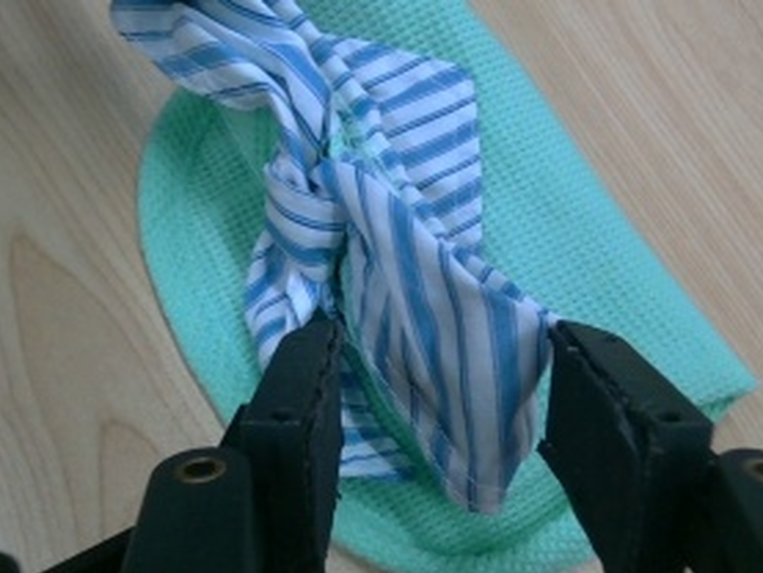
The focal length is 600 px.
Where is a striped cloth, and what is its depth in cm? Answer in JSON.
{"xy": [364, 254], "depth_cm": 12.1}
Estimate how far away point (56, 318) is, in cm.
14.9
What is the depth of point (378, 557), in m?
0.14
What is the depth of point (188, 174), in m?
0.17
